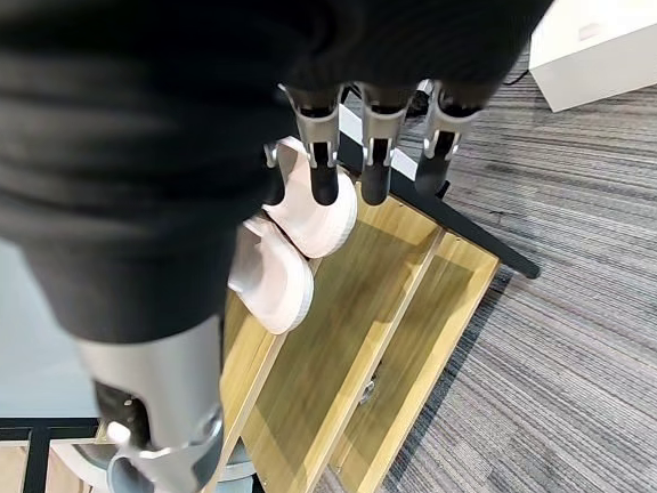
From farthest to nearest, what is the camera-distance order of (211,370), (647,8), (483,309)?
(483,309)
(647,8)
(211,370)

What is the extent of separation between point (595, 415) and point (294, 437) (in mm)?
444

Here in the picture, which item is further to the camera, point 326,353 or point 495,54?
point 326,353

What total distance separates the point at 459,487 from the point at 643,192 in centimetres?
56.1

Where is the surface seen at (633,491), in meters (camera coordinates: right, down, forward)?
(0.405, 0.325, 0.465)

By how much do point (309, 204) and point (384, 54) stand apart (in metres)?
0.311

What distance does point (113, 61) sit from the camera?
0.039 m

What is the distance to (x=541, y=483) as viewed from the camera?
537mm

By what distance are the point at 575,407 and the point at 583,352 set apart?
8.5 centimetres

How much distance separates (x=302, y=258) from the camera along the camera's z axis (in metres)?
0.366

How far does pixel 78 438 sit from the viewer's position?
0.491 metres

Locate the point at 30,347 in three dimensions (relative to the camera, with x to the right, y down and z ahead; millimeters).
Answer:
(-394, 133, 444)

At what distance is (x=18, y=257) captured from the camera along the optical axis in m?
0.407

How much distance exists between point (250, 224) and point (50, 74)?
0.390m

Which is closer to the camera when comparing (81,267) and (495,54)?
(81,267)

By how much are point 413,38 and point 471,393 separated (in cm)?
70.2

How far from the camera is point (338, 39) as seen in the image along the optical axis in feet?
0.206

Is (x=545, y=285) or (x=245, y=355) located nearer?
(x=245, y=355)

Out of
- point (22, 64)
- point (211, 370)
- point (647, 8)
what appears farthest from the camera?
point (647, 8)

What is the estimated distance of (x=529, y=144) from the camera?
2.365 ft

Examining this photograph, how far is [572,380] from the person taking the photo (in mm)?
555

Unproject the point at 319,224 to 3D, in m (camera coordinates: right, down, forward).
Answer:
(-0.008, -0.022, 0.353)

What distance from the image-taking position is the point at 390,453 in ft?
2.049
